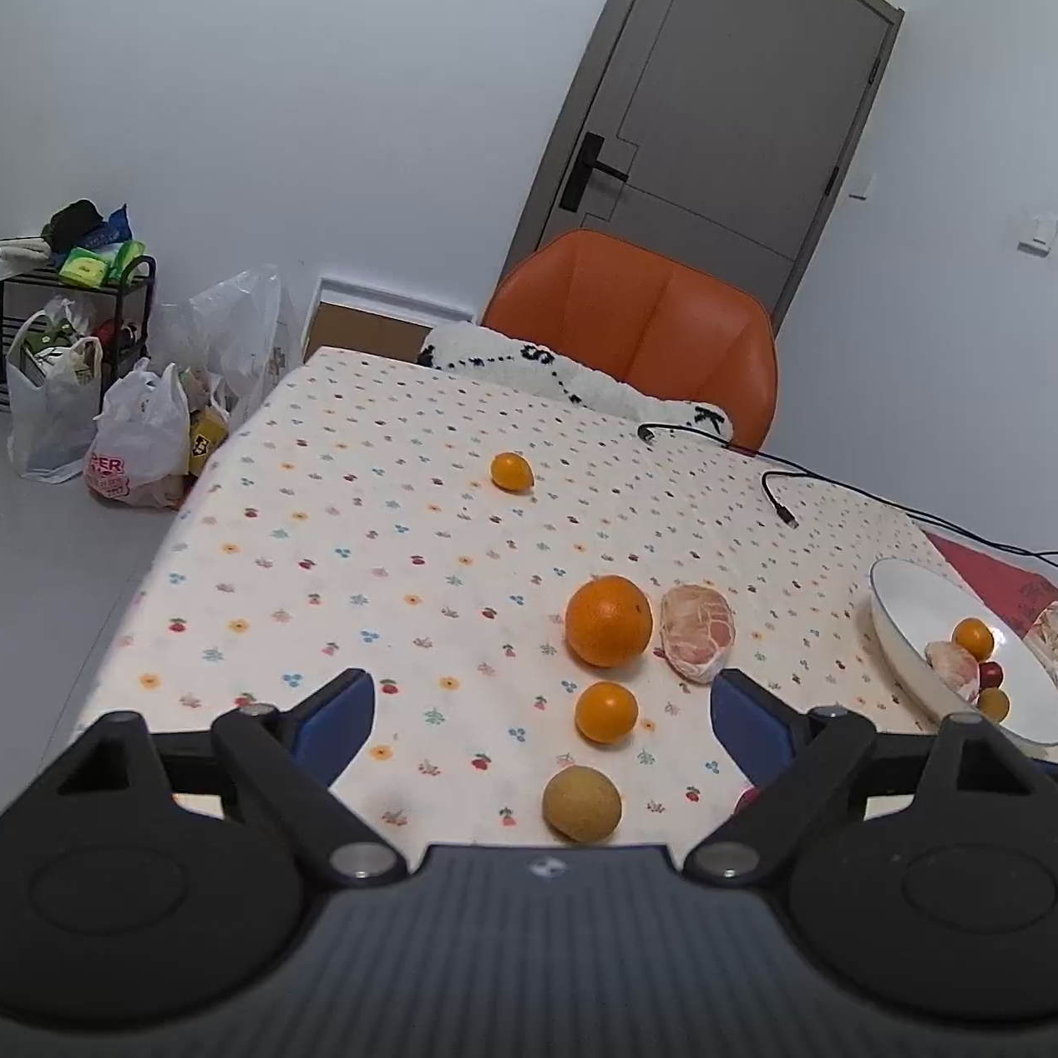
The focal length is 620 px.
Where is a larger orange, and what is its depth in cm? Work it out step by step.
Location: (609, 622)
Edge pixels: (608, 575), (608, 667)
Apparent size = 667 - 575 = 92 px
Physical size ≈ 4.1 cm
Depth = focal length * physical size / apparent size = 620 * 4.1 / 92 = 27.6 cm
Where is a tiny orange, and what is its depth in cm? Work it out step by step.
Location: (604, 709)
Edge pixels: (574, 712), (637, 712)
Apparent size = 637 - 574 = 63 px
Physical size ≈ 2.5 cm
Depth = focal length * physical size / apparent size = 620 * 2.5 / 63 = 24.6 cm
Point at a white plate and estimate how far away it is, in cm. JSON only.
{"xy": [920, 607], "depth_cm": 44.0}
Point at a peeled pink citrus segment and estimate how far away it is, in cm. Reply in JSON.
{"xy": [698, 630], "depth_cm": 31.1}
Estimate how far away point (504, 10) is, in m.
1.218
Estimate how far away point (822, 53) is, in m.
1.337
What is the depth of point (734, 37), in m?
1.306
